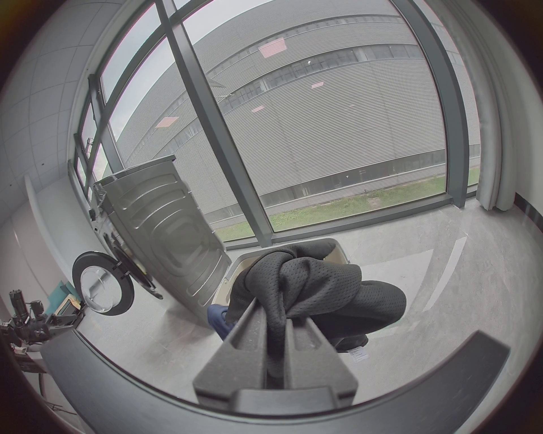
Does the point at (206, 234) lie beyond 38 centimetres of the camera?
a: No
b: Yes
b
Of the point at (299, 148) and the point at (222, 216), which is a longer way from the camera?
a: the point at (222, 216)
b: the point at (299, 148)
a
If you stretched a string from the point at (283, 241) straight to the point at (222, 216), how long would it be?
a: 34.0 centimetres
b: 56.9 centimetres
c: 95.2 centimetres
b
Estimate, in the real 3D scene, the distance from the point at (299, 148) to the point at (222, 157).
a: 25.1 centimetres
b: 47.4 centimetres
b
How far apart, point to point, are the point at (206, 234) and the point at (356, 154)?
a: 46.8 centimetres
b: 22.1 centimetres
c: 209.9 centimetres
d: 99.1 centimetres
d
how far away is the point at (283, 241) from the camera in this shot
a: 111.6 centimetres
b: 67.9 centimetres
a
